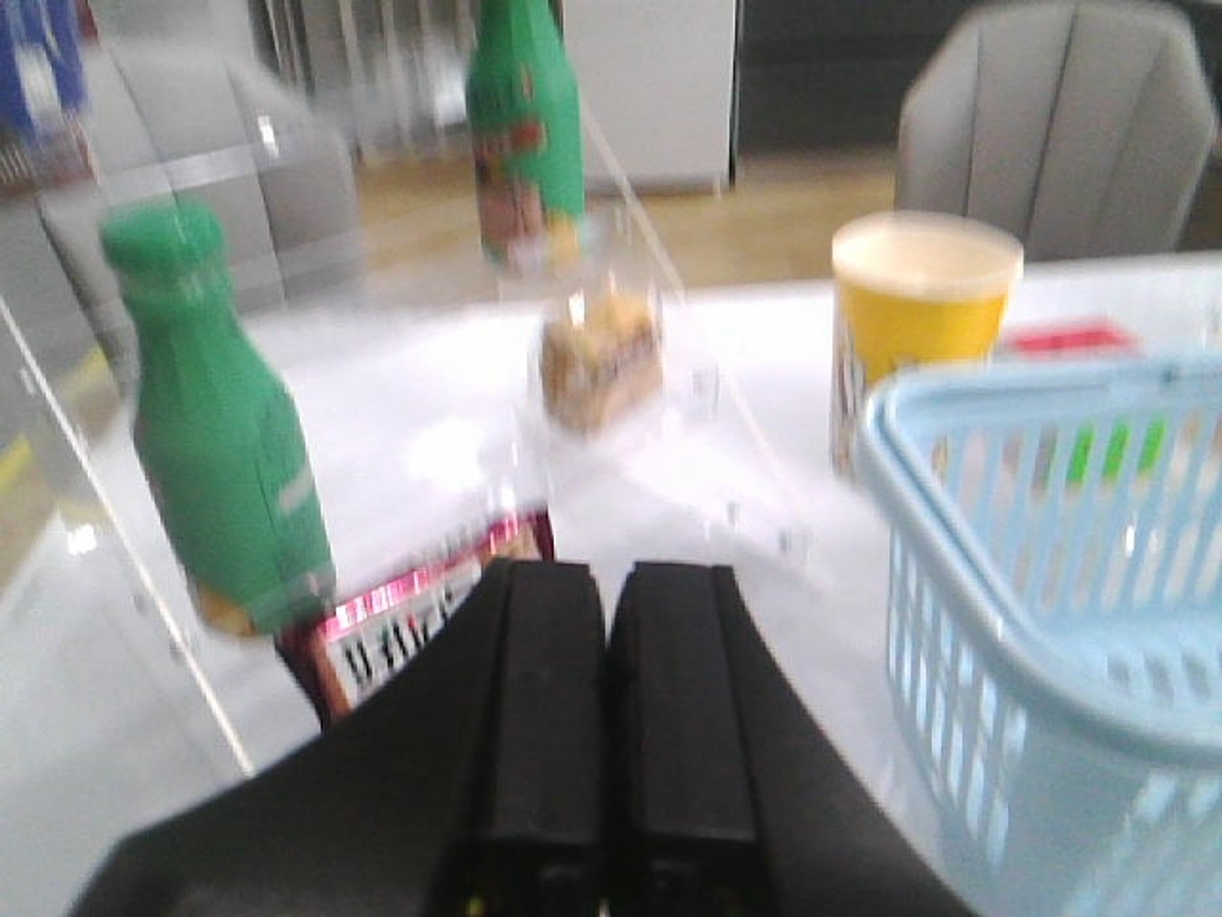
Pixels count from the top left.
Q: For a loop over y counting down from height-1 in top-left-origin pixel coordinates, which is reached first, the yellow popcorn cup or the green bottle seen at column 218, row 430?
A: the green bottle
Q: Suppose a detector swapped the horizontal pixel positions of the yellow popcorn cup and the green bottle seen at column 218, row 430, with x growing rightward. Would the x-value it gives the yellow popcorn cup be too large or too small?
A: too small
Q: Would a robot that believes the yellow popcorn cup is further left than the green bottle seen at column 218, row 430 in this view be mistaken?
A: yes
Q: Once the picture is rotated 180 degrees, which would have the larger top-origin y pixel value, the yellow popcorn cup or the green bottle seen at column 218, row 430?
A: the yellow popcorn cup
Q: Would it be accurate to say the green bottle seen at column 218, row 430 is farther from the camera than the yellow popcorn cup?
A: no
